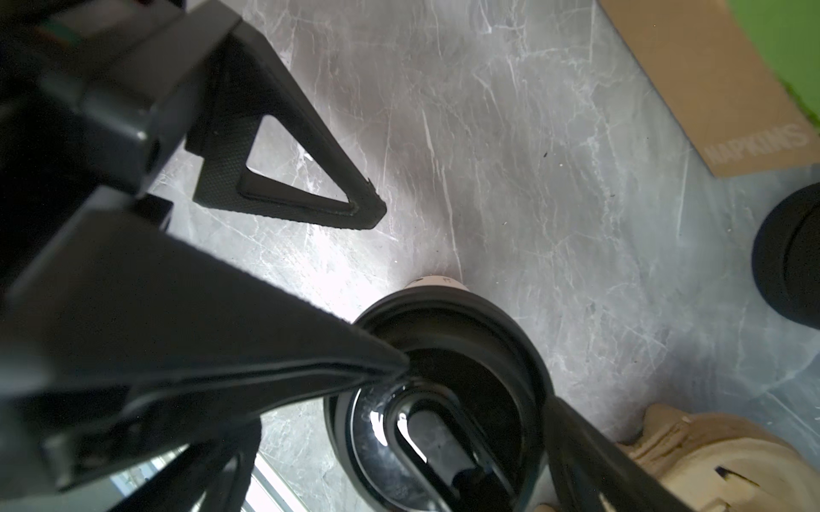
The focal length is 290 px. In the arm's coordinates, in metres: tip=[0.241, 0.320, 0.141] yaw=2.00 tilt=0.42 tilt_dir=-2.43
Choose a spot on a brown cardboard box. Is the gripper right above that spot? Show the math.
Brown cardboard box: at (733, 143)
Spot straight below the gripper: (403, 413)
Gap right in the picture ≈ 0.177 m
Gap up in the picture ≈ 0.106 m
Picture right, in the arm's axes = (cos(yaw), sin(yaw)) = (cos(2.00), sin(2.00)) = (-0.416, 0.909)
Picture up, in the arm's axes = (-sin(yaw), cos(yaw)) = (-0.909, -0.416)
Move = gap right × picture right + gap up × picture up = 0.177 × (-0.416, 0.909) + 0.106 × (-0.909, -0.416) = (-0.170, 0.117) m
Goal = tip + move = (0.241, 0.320) + (-0.170, 0.117) = (0.071, 0.437) m
Length of the move = √((-0.170)² + 0.117²) = 0.206 m
Lined up (within 0.02 m)? 0.206 ≥ 0.02, so no
